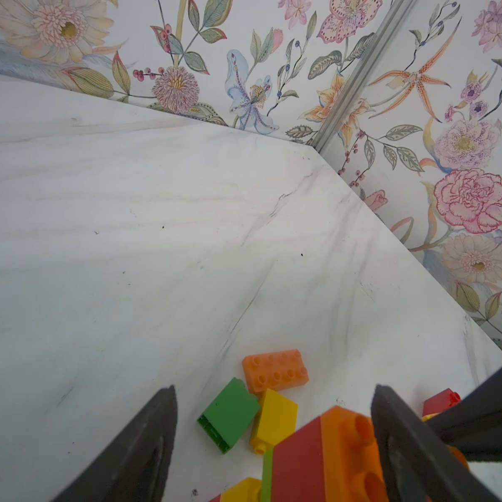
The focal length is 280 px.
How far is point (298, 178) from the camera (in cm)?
62.6
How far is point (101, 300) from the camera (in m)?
0.241
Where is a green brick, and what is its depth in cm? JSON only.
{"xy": [234, 408], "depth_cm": 21.9}
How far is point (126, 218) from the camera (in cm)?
31.4
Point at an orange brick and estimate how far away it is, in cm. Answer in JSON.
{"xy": [275, 370], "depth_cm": 26.4}
